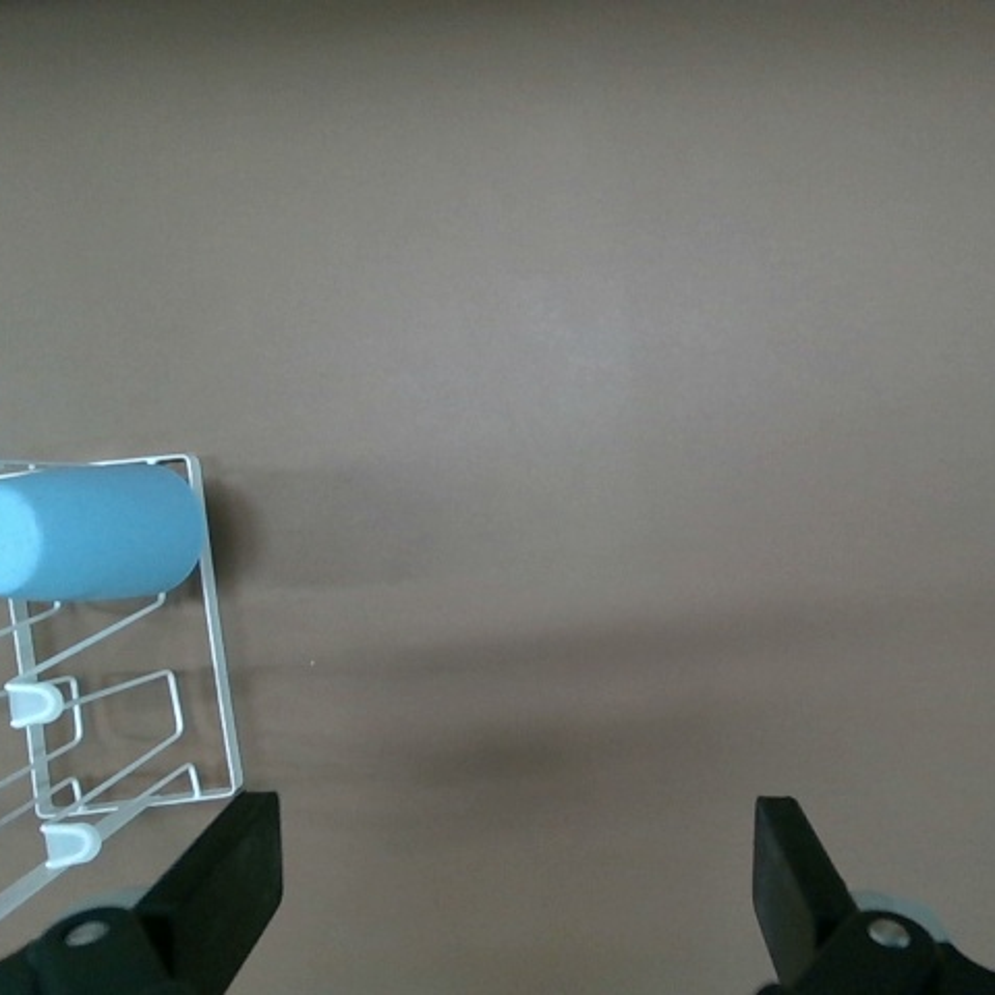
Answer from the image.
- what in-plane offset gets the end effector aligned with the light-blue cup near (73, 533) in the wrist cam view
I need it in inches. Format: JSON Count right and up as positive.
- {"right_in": -9.4, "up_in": 1.1}
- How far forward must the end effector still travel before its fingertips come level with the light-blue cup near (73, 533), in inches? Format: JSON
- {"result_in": 9.3}
